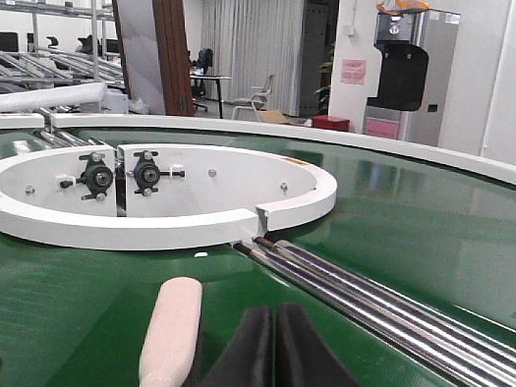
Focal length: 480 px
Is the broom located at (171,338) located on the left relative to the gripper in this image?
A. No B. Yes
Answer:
B
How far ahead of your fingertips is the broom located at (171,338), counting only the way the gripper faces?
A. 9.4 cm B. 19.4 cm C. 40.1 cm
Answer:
B
